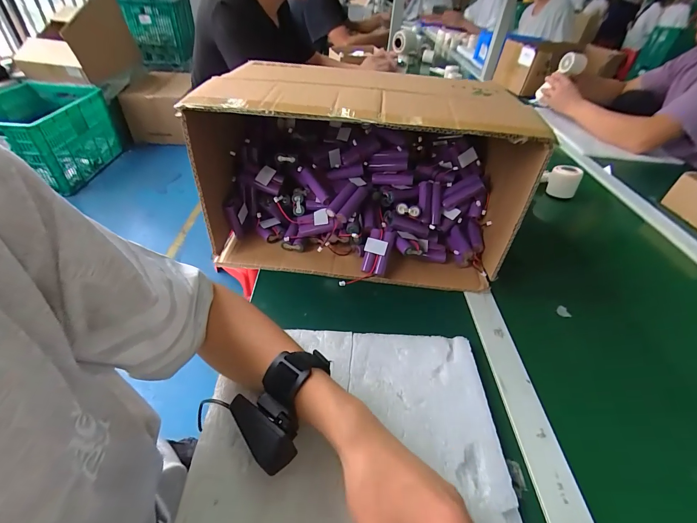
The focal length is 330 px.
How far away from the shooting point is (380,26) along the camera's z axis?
1.72 metres

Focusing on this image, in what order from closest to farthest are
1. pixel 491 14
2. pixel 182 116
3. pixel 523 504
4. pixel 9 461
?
pixel 9 461
pixel 523 504
pixel 182 116
pixel 491 14

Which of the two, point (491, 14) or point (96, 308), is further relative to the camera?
point (491, 14)

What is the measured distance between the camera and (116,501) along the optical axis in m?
0.23

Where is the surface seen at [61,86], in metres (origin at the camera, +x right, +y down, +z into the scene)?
(-1.731, -1.059, 1.973)

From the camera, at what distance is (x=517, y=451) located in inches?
12.50

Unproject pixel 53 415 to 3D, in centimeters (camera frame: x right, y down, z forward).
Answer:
(-16.4, 8.6, 18.1)

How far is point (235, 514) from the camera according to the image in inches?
10.09

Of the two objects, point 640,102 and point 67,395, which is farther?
point 640,102

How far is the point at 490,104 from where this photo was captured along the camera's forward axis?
42.5cm

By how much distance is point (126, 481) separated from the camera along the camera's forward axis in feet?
0.81

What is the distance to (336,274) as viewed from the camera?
1.561ft

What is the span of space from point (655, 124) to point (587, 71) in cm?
58.3

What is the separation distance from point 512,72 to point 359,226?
3.998 feet

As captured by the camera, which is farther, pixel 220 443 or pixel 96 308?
pixel 220 443

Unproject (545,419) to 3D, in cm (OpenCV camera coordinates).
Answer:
(20.5, 16.4, 33.9)

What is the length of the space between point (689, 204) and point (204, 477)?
0.99 m

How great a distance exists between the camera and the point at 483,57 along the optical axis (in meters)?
1.62

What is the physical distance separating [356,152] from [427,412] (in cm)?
39.7

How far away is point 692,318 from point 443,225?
573 mm

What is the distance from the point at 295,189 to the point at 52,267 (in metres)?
0.38

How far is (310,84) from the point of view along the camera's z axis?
16.22 inches

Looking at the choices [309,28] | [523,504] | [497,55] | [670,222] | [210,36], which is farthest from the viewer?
[497,55]
